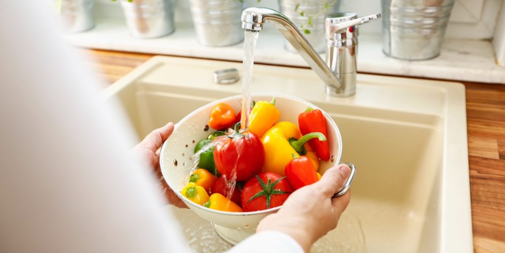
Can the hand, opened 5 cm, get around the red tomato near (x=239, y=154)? no
